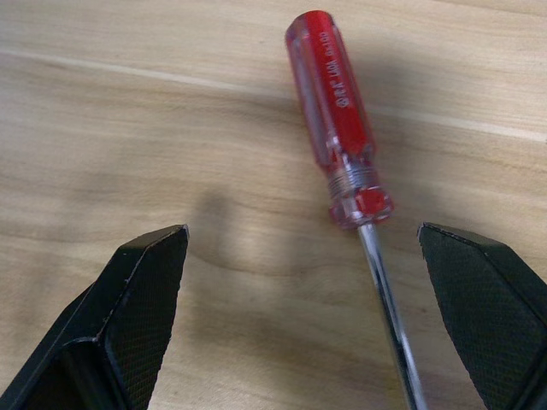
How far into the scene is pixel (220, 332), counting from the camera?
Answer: That's 4.6 in.
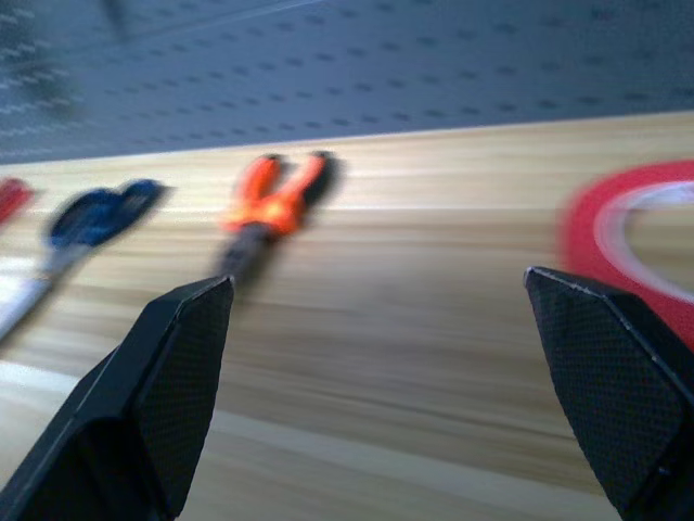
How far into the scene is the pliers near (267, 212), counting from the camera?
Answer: That's 10.6 in.
